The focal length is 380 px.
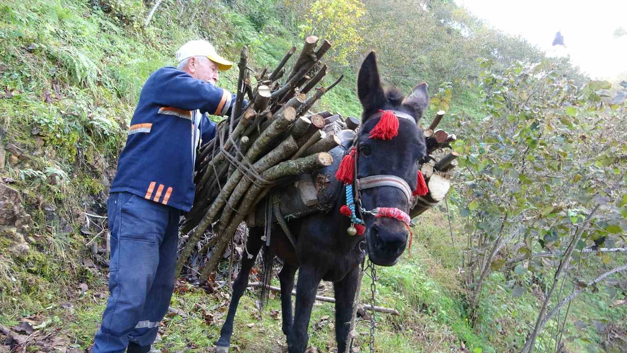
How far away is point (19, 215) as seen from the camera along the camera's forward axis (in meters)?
3.77

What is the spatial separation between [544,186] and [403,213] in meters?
2.91

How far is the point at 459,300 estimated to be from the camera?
20.8 feet

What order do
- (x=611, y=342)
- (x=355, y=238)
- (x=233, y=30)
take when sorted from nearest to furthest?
(x=355, y=238), (x=611, y=342), (x=233, y=30)

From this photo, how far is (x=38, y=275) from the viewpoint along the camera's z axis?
12.4 feet

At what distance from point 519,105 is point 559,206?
6.27 ft

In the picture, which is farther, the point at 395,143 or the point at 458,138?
the point at 458,138

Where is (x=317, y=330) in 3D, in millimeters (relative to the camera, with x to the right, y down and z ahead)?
(52, 1927, 4801)

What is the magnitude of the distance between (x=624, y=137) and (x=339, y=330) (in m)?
3.72

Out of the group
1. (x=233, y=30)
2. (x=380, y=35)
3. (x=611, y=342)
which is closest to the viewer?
(x=611, y=342)

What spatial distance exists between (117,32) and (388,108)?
6.59 meters

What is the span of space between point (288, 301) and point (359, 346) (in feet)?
3.56

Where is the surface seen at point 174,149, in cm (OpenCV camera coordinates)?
(-109, -21, 301)

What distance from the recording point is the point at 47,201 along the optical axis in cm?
408

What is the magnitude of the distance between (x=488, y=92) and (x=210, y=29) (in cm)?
831

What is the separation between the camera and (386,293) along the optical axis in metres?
5.79

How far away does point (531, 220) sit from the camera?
393 cm

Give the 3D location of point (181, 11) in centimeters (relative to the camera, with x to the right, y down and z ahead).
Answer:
(-347, -431, 1002)

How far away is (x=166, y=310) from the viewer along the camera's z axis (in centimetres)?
333

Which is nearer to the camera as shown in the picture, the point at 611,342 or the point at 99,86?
the point at 611,342

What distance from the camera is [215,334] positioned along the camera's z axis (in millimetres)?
4348

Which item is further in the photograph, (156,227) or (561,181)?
(561,181)

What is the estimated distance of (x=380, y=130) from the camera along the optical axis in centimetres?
237
